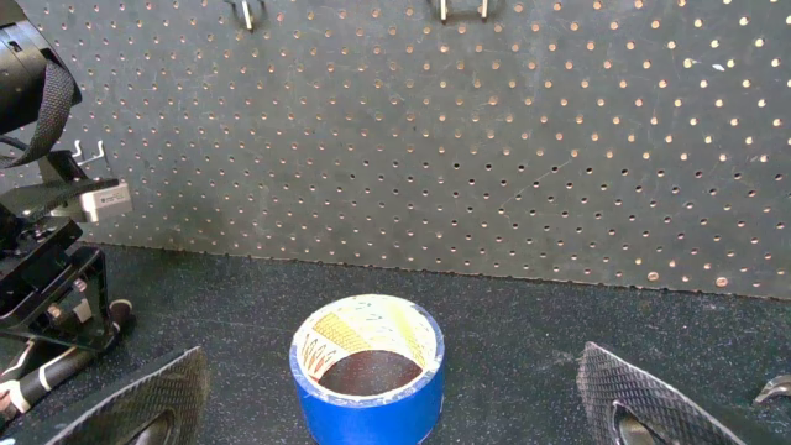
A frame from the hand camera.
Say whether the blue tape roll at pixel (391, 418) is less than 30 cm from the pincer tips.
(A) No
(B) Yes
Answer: B
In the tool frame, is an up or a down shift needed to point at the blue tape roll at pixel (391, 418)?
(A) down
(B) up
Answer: A
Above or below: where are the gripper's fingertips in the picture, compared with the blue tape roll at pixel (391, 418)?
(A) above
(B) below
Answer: A
